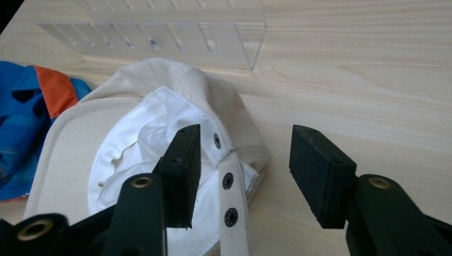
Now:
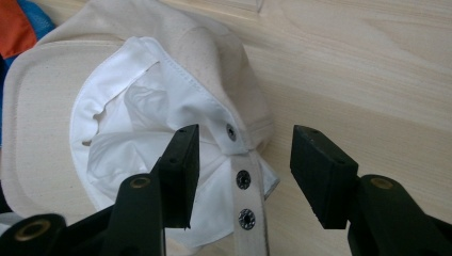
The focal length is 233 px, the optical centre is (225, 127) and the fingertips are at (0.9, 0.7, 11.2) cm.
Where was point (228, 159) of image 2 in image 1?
[217, 170]
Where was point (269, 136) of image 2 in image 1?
[262, 161]
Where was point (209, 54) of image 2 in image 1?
[199, 83]
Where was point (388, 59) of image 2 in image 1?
[366, 94]
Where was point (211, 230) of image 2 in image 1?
[201, 239]
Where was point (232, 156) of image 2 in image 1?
[219, 163]
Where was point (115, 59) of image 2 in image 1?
[135, 112]
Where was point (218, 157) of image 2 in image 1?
[210, 171]
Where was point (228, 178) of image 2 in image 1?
[216, 185]
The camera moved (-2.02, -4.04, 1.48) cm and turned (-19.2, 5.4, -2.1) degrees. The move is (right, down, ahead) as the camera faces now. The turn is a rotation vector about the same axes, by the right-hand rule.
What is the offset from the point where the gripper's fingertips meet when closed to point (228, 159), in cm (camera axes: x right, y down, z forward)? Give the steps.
Match in image 1: (217, 170)
Lens distortion: small
With the camera's turn undone = (217, 170) rotated by (19.2, -5.4, 2.1) degrees = (195, 90)
Disparity in y = 90 - 159 = -69 px
Pixels from centre = 90 - 127 = -37 px
Depth = (focal length * move down - pixels from centre * move ahead) / disparity = (233 * (-4.04) - (-37) * 1.48) / (-69) = (-941.32 - (-54.76)) / (-69) = -886.56 / (-69) = 12.8 cm
Right of the camera = (x - centre x) * depth / focal length = (228 - 225) * 12.8 / 233 = 0.2 cm
Down from the camera = (y - centre y) * depth / focal length = (159 - 127) * 12.8 / 233 = 1.8 cm
Offset = (right, down, depth) - fingertips = (0.2, 1.8, 12.8) - (0.9, 0.7, 11.2) = (-0.7, 1.1, 1.6) cm
If I closed now, would that point be between the fingertips? maybe
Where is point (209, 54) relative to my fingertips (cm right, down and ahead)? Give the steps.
Match in image 1: (199, 83)
Lens distortion: small
With the camera's turn undone = (199, 83) rotated by (19.2, -5.4, 2.1) degrees = (175, -10)
Disparity in y = -10 - 54 = -64 px
Pixels from centre = -10 - 127 = -137 px
Depth = (focal length * move down - pixels from centre * move ahead) / disparity = (233 * (-4.04) - (-137) * 1.48) / (-64) = (-941.32 - (-202.76)) / (-64) = -738.56 / (-64) = 11.5 cm
Right of the camera = (x - centre x) * depth / focal length = (209 - 225) * 11.5 / 233 = -0.8 cm
Down from the camera = (y - centre y) * depth / focal length = (54 - 127) * 11.5 / 233 = -3.6 cm
Offset = (right, down, depth) - fingertips = (-0.8, -3.6, 11.5) - (0.9, 0.7, 11.2) = (-1.7, -4.3, 0.3) cm
If I closed now, would that point be between the fingertips? no
